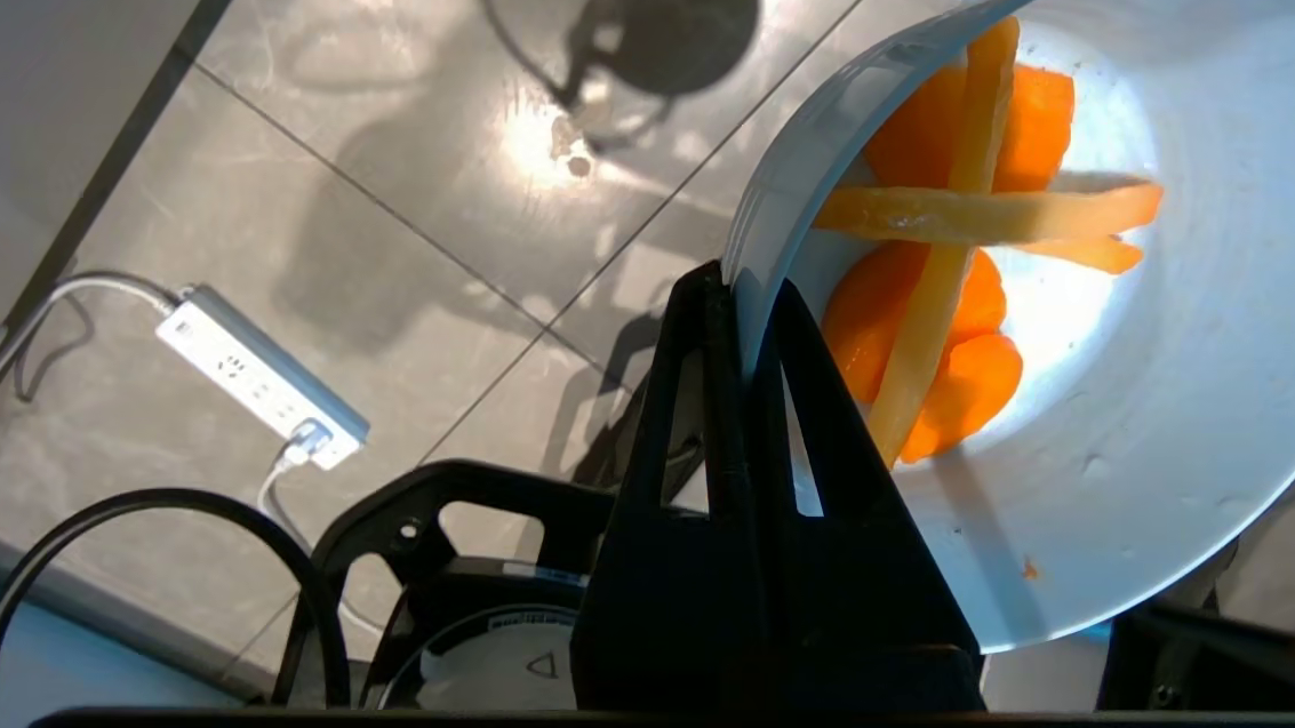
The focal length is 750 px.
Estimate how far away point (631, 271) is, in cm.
69.9
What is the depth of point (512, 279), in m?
0.698
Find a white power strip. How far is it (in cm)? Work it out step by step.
Pixel: (208, 332)
Endpoints: (177, 307), (356, 451)
Span in pixels = √((356 - 177)² + (451 - 307)²) = 230 px
Real span ≈ 20.7 cm
Distance = focal length · real span / span in pixels = 750 · 20.7 / 230 = 67.5 cm
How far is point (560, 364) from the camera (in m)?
0.737
